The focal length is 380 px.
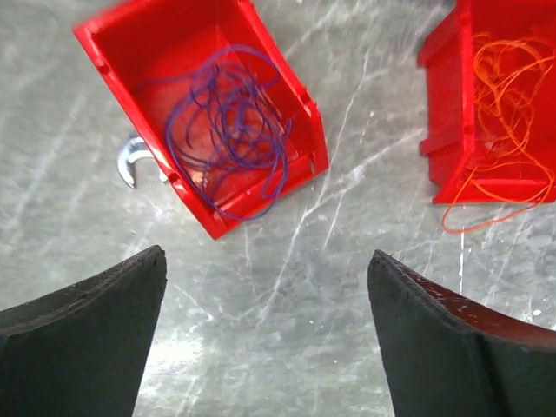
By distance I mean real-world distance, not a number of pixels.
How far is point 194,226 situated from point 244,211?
0.060m

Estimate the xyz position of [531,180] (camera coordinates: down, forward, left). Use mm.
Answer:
(-26, 335, -230)

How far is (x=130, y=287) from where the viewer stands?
0.113 metres

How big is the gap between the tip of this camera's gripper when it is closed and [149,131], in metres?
0.159

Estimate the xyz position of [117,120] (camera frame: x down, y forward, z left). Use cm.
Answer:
(-8.1, 34.4, 14.7)

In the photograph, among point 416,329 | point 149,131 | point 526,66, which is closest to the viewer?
point 416,329

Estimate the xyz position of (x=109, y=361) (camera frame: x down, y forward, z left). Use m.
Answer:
(0.041, 0.100, 0.045)

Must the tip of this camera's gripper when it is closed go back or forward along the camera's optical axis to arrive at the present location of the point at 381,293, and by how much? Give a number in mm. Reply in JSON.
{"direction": "back", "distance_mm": 22}

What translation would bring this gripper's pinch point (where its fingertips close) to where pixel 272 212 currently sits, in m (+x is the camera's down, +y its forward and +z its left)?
(-0.015, 0.205, 0.001)

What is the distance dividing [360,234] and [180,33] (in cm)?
24.4

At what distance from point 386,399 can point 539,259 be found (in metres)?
0.212

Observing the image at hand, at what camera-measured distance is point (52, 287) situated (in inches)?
13.08

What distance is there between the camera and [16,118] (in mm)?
336

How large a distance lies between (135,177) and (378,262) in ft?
0.891

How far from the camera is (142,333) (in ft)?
0.405

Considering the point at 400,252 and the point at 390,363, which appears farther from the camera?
the point at 400,252

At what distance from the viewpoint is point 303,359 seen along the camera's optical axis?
1.152 feet

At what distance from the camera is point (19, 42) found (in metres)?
0.339

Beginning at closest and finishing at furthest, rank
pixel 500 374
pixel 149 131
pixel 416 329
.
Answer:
pixel 500 374
pixel 416 329
pixel 149 131

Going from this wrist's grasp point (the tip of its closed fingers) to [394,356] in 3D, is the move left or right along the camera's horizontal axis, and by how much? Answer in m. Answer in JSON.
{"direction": "right", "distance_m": 0.040}

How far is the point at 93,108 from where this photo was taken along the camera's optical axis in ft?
1.124

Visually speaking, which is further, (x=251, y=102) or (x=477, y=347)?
(x=251, y=102)

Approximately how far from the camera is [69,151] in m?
0.339

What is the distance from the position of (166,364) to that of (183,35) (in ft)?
0.962

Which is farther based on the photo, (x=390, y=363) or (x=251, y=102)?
(x=251, y=102)

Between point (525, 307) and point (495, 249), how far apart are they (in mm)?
67

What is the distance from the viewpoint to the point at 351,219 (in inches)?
14.24
